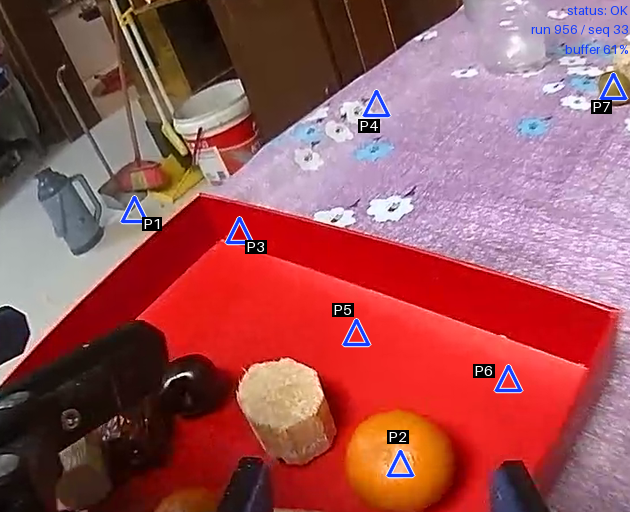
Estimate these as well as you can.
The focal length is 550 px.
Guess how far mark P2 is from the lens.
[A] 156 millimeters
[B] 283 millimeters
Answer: A
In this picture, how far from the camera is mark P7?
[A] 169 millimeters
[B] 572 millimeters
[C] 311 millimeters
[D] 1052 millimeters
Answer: C
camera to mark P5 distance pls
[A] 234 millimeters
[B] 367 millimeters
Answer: A
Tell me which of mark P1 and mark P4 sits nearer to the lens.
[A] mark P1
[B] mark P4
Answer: B
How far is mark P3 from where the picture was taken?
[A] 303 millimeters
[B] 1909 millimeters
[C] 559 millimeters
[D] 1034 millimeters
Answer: A
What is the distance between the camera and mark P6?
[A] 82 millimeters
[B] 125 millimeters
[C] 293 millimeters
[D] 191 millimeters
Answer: D
